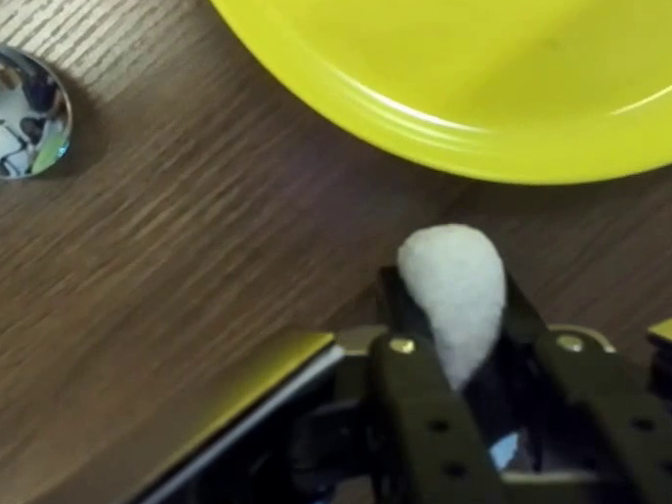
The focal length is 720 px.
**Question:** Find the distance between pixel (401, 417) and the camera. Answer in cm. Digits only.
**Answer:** 10.3

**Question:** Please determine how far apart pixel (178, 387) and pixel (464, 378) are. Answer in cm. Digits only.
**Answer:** 8.8

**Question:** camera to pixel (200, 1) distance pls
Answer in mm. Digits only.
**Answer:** 168

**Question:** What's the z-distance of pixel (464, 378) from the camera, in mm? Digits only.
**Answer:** 122

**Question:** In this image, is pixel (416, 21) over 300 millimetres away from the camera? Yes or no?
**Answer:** no

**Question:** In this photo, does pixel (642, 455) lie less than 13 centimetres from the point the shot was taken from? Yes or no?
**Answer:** yes

